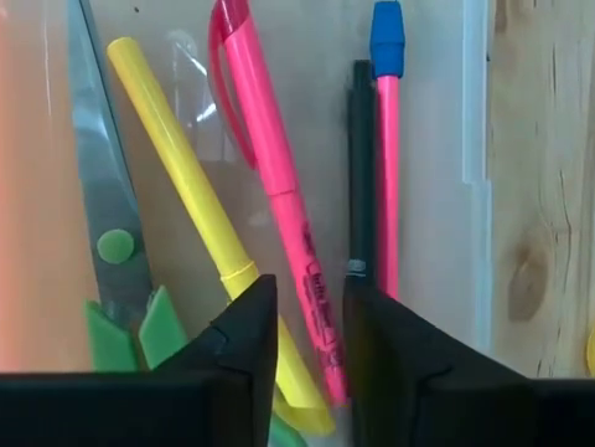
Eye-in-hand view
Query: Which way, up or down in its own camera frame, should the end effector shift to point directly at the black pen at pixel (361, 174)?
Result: up
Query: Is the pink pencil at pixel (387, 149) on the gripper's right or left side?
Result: right
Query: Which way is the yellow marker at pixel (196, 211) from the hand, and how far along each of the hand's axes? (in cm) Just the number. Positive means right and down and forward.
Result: [-3.5, -1.9, 1.8]
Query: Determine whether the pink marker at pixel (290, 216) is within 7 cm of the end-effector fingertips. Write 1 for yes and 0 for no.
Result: 1
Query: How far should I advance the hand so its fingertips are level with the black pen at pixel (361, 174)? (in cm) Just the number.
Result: 3.3
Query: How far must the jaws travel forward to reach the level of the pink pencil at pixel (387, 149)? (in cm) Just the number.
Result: 3.8
